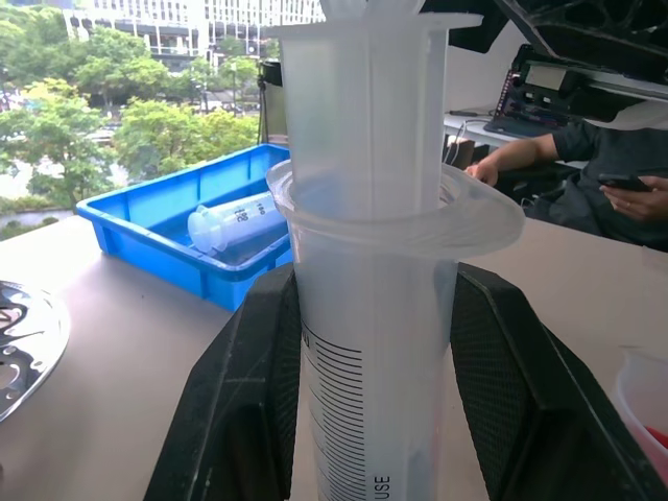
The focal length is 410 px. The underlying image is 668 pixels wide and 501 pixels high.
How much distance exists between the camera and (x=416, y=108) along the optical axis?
0.070 metres

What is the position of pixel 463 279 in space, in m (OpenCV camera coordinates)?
(0.026, 0.005, 0.084)

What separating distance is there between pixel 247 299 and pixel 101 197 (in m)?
0.464

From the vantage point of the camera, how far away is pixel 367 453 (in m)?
0.095

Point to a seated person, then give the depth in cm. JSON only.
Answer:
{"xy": [585, 172], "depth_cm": 100.3}

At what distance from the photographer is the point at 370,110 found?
7.0cm

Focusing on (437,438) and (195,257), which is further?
(195,257)

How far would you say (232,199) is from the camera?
2.004 feet

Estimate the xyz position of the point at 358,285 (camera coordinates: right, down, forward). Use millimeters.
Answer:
(4, 6, 79)

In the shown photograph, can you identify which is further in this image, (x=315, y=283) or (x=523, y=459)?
(x=315, y=283)

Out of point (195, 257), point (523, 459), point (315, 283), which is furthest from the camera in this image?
point (195, 257)

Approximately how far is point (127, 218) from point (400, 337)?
18.77 inches

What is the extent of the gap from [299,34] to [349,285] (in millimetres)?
45

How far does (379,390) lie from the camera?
8.8cm

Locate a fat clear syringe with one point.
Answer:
[235,221]

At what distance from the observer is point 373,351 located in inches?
3.33

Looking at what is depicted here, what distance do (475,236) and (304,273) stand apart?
0.034 meters

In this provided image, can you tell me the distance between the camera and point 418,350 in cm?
8.5

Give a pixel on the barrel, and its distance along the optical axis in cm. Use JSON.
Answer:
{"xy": [371, 271], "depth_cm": 7.8}

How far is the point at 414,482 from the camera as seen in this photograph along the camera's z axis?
9.9cm
